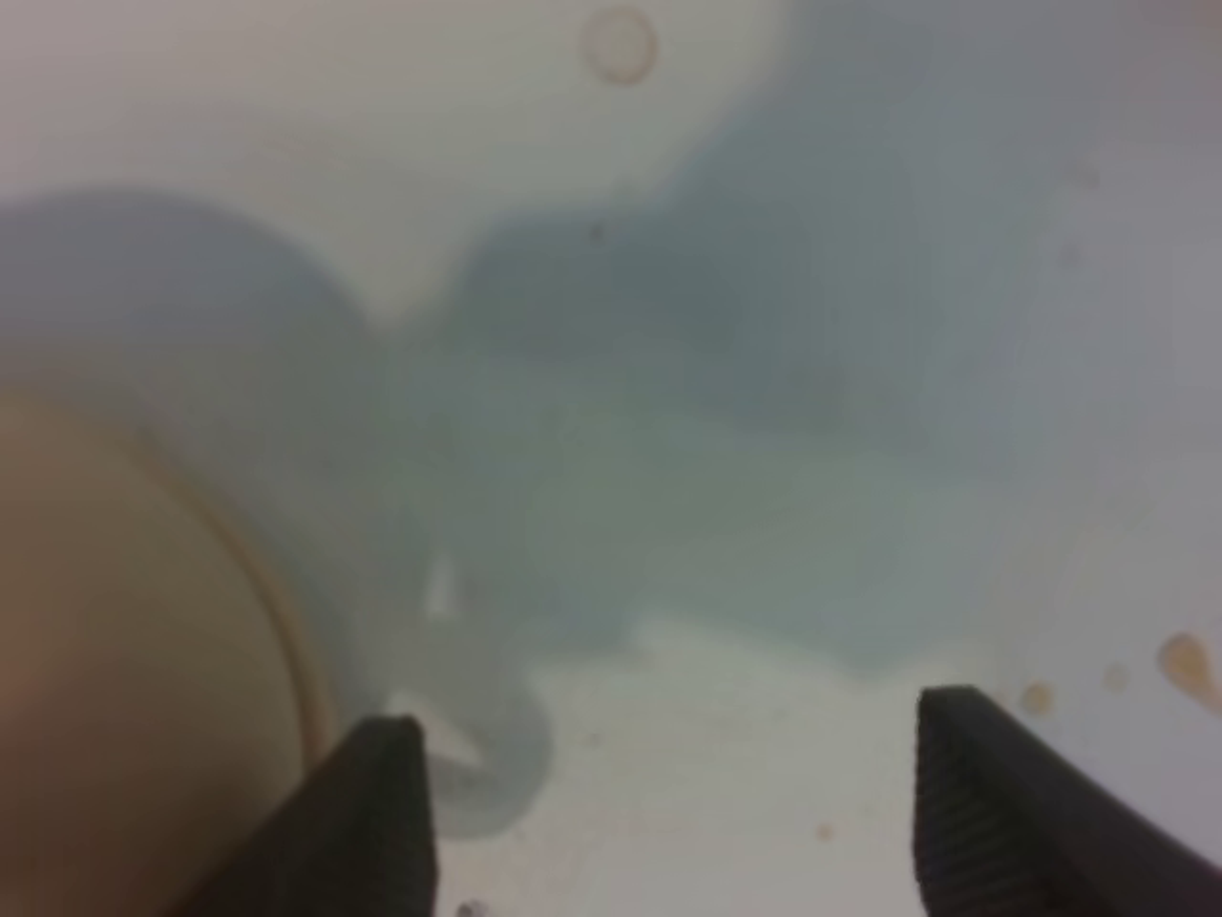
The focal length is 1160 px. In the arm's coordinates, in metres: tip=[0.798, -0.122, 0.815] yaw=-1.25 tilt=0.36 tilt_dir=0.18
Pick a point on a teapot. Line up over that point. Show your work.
Teapot: pixel (115, 652)
Where the gripper would land: (602, 651)
Error right in the image ≈ -0.065 m
Error up in the image ≈ 0.002 m
Image right, in the arm's axes = (cos(yaw), sin(yaw)) = (cos(-1.25), sin(-1.25)) = (0.315, -0.949)
Image up, in the arm's axes = (-sin(yaw), cos(yaw)) = (0.949, 0.315)
Move = error right * image right + error up * image up = -0.065 * (0.315, -0.949) + 0.002 * (0.949, 0.315) = (-0.019, 0.062) m
New position = tip + move = (0.798, -0.122) + (-0.019, 0.062) = (0.779, -0.060) m
Length of the move = sqrt((-0.019)^2 + 0.062^2) = 0.065 m
Lined up before the move (within 0.02 m)? 0.065 >= 0.02, so no
